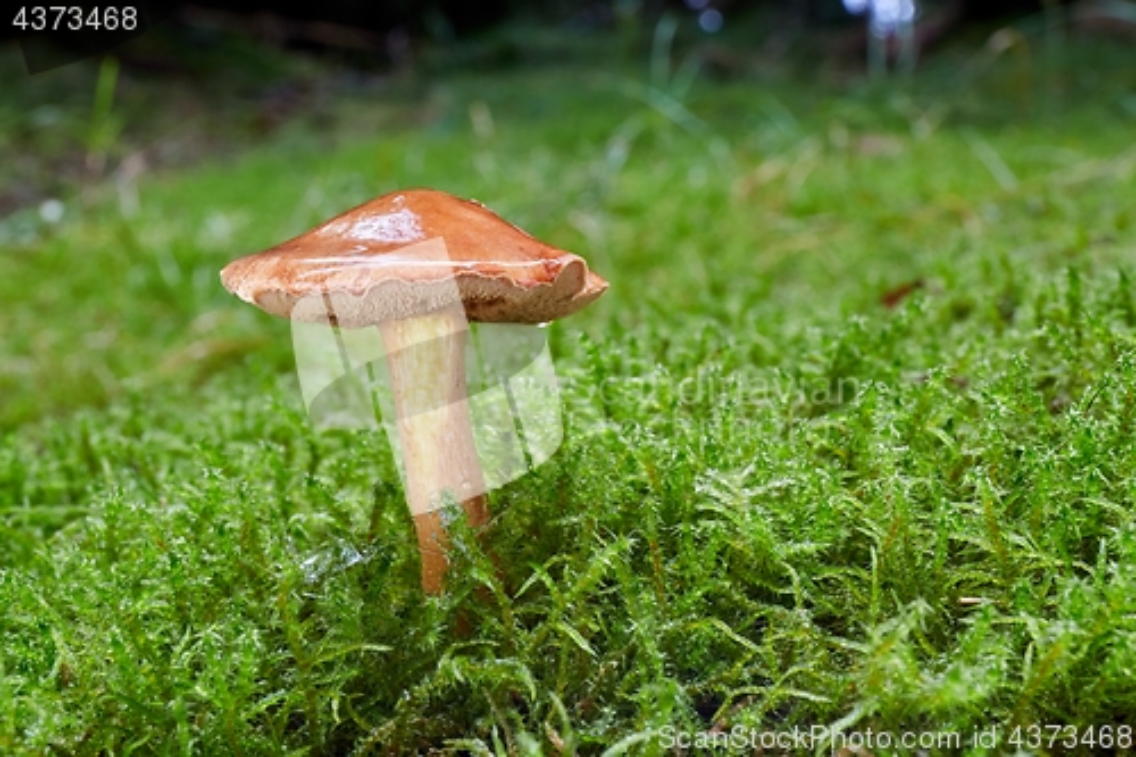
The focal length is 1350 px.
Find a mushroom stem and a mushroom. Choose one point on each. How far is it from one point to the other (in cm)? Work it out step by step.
Mushroom stem: at (435, 428), depth: about 25.6 cm
Mushroom: at (421, 321), depth: about 24.7 cm
Difference in the image plane: about 2.0 cm
Depth difference = 25.6 - 24.7 = 0.9 cm
Straight-line distance = sqrt(difference in the image plane^2 + depth difference^2) = sqrt(2.0^2 + 0.9^2) = 2.2 cm
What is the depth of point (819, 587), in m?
0.240
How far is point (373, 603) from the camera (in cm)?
24.4
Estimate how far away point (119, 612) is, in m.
0.237
